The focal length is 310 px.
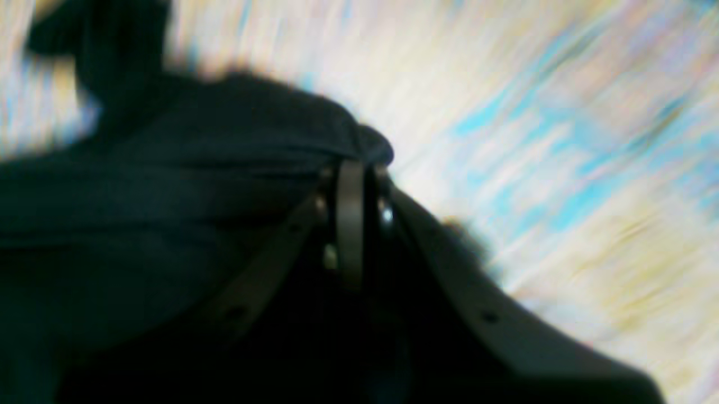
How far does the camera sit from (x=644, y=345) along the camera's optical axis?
15.0 centimetres

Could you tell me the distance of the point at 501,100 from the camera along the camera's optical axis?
222mm

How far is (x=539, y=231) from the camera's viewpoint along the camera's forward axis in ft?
0.58

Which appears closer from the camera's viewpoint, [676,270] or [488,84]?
[676,270]

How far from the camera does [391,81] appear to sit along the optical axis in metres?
0.23

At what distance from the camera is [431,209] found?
0.613ft

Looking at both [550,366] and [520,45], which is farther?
[520,45]

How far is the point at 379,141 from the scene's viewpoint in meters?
0.20

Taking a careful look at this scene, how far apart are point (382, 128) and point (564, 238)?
5.14 inches

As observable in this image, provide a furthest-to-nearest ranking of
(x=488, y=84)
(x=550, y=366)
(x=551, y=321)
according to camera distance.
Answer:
(x=488, y=84) → (x=551, y=321) → (x=550, y=366)

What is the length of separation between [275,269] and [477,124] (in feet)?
0.62

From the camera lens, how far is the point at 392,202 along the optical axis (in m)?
0.10

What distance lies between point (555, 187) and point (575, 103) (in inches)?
2.96

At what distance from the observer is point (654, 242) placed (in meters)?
0.17

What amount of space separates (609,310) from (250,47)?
0.30 meters

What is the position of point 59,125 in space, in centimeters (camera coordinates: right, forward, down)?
(-22.0, 22.3, -5.6)

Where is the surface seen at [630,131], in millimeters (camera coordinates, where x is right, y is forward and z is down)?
(183, 206, -48)

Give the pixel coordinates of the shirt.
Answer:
[224, 140]
